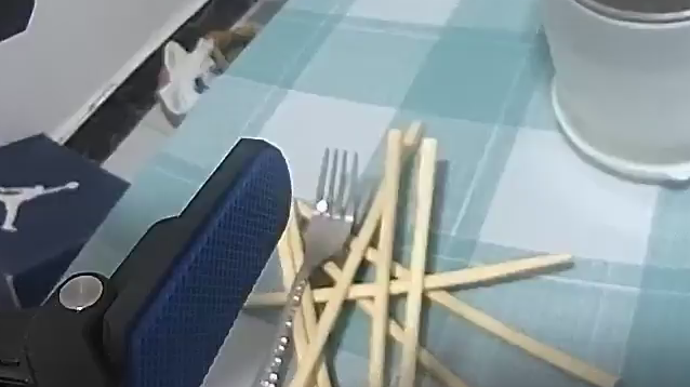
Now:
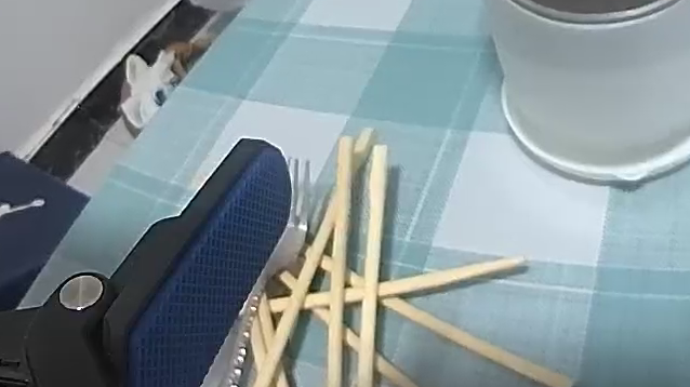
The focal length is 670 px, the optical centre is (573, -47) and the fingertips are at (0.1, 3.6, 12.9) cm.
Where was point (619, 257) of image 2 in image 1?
[664, 256]
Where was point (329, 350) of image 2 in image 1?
[372, 342]
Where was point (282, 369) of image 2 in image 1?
[324, 358]
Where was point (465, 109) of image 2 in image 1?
[514, 105]
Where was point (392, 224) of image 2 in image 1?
[439, 217]
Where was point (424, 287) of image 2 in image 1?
[469, 280]
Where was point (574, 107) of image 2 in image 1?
[625, 105]
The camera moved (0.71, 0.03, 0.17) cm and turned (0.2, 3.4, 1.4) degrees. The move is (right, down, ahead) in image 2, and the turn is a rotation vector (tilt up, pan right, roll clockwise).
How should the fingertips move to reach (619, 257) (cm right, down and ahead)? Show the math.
In image 1: (664, 256)
Lens distortion: too large to triangulate
Depth by eye ~ 25.7 cm
Right of the camera ~ 1.9 cm
Down from the camera ~ 12.6 cm
Offset = (right, down, depth) - fingertips = (1.9, 12.6, 25.7) - (0.1, 3.6, 12.9) = (1.8, 9.0, 12.8) cm
Would closing now pinch that exact spot? no
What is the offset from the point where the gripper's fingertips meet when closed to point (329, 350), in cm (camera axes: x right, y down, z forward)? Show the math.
In image 1: (372, 342)
Lens distortion: too large to triangulate
Depth by eye ~ 21.2 cm
Right of the camera ~ -9.4 cm
Down from the camera ~ 15.3 cm
Offset = (right, down, depth) - fingertips = (-9.4, 15.3, 21.2) - (0.1, 3.6, 12.9) = (-9.5, 11.7, 8.3) cm
Would closing now pinch that exact spot? no
